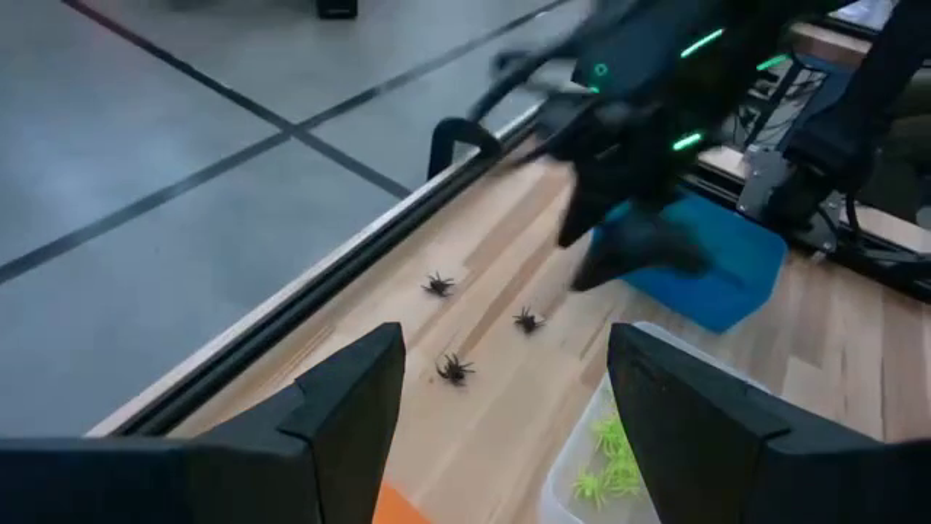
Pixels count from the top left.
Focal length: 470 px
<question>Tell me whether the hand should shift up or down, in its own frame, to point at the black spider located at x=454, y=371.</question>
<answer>down</answer>
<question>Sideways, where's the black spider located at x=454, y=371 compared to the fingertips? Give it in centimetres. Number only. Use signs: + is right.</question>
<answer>-2.4</answer>
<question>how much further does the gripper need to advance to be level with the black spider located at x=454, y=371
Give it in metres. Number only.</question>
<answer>0.268</answer>
